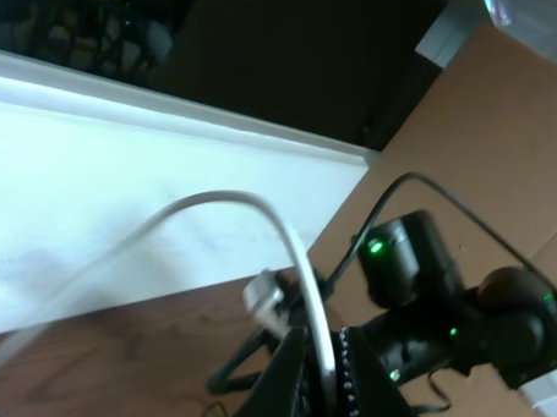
Tell me which of the white ledge at pixel column 76, row 182 and pixel column 327, row 119 sits nearer to the lens.
The white ledge at pixel column 76, row 182
Tell me which of pixel column 22, row 252 and pixel column 262, row 49 sits nearer to the lens.
Pixel column 22, row 252
Tell me which of pixel column 22, row 384 and pixel column 343, row 306 sits nearer to the lens.
Pixel column 22, row 384
Tell me which of pixel column 176, row 301 and pixel column 411, row 99 sits nearer to the lens.
Pixel column 176, row 301
I'm wondering how far pixel column 22, row 252 is from the white ledge at pixel column 76, row 182. Give it in centimetres.
11.3cm
